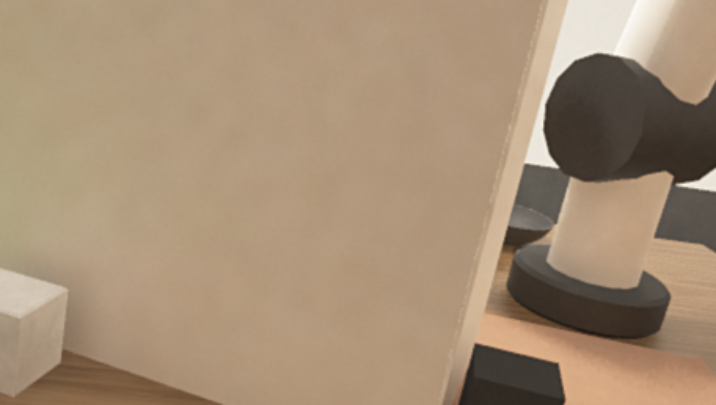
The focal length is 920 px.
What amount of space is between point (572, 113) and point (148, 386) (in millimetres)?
427

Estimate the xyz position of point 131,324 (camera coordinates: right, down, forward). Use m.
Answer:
(-0.136, 0.073, 0.540)

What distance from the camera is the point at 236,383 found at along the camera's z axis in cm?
53.0

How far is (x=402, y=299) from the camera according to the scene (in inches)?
19.37

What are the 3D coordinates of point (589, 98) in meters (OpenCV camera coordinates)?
(0.183, -0.083, 0.768)

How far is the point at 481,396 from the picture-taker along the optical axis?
527 millimetres

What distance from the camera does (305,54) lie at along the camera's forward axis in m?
0.478

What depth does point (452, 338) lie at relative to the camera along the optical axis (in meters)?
0.489

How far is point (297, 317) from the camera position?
1.674ft

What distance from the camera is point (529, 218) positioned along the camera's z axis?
1.030 meters

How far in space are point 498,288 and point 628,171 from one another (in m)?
0.161

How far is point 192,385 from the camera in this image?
1.764 feet

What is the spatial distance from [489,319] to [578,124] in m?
0.174
